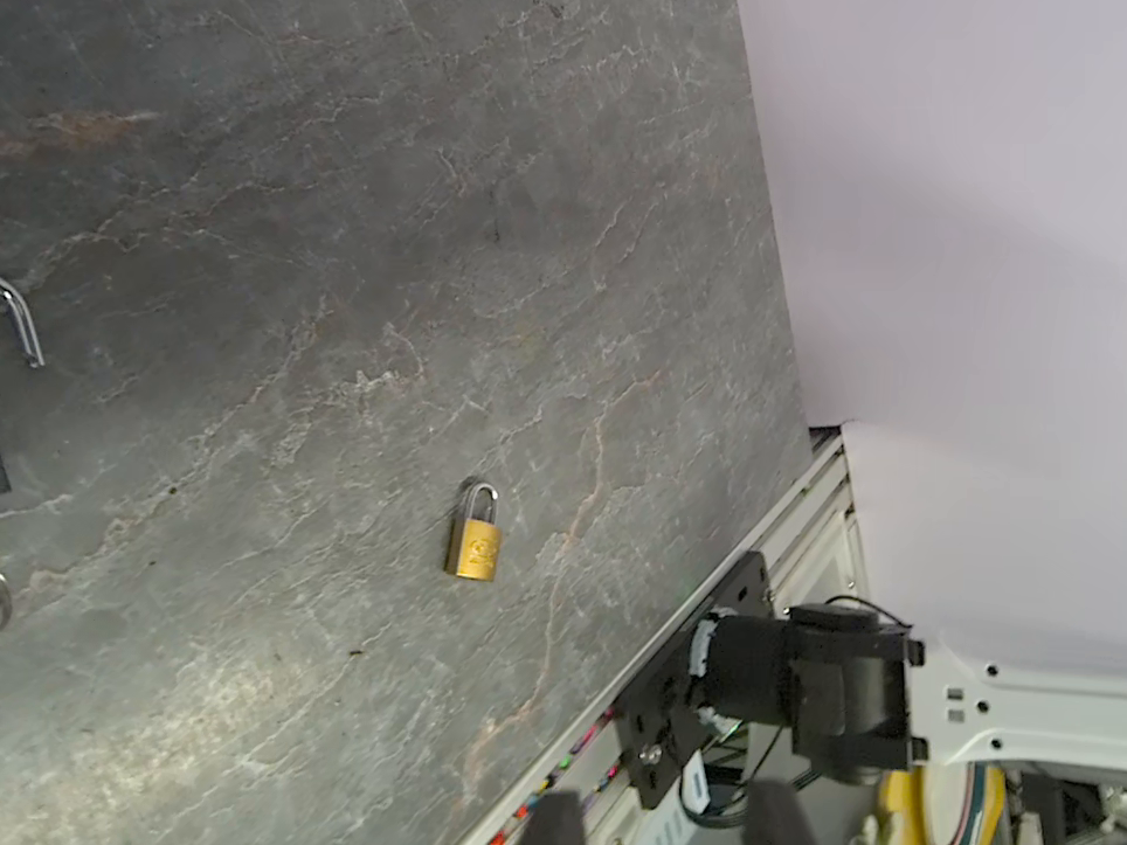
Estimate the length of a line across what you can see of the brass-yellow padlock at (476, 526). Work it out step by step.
True size ≈ 4.4 cm
Endpoints: (469, 579), (483, 482)
Apparent size = sqrt((483 - 469)^2 + (579 - 482)^2) = 98 px
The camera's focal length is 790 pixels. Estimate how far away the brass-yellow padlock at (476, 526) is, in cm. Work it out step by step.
Depth = focal length * true size / apparent size = 790 * 4.4 / 98 = 35.5 cm
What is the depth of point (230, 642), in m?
0.277
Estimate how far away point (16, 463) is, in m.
0.230
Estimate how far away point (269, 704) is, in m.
0.287
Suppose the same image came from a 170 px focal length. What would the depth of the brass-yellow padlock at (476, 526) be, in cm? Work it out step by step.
Depth = focal length * true size / apparent size = 170 * 4.4 / 98 = 7.6 cm
